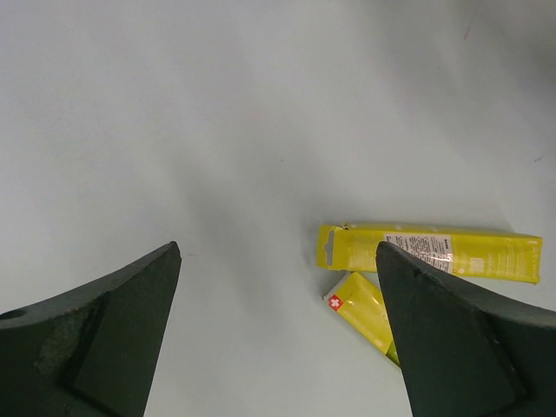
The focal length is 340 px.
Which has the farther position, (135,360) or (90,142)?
(90,142)

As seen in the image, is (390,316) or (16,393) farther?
(390,316)

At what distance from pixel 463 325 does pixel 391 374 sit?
0.837 ft

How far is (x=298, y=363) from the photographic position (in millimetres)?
302

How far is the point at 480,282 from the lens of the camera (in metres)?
0.302

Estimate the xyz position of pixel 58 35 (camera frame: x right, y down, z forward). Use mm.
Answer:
(-217, -172, 328)

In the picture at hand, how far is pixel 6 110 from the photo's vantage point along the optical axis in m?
0.323

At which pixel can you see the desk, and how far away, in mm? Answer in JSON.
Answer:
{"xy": [260, 105], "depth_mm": 320}

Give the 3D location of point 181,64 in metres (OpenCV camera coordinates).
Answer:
(-0.096, -0.141, 0.324)

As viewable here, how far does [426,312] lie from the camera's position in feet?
0.328

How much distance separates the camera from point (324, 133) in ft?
1.041

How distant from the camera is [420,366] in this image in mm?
105

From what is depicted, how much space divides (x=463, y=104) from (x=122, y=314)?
13.21 inches

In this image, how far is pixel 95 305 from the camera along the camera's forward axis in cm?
8.4

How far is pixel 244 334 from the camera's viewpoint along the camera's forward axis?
30.5 cm

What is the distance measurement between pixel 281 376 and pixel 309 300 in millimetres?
72

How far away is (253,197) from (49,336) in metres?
0.250

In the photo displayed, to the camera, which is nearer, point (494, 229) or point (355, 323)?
point (355, 323)
